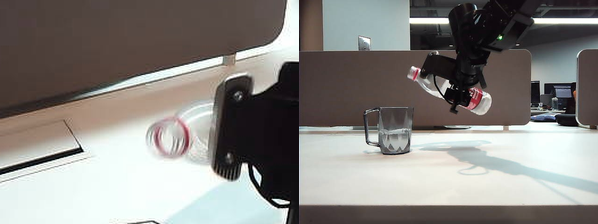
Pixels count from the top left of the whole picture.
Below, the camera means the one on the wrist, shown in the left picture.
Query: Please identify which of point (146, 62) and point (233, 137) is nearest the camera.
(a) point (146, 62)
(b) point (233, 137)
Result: (b)
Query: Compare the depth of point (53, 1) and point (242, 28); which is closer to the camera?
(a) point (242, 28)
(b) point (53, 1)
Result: (b)
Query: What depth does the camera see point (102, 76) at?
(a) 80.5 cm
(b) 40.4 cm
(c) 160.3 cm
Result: (a)
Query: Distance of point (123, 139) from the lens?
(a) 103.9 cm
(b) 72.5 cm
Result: (b)
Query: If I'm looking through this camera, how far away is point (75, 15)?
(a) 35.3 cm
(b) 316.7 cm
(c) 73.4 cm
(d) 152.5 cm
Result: (c)
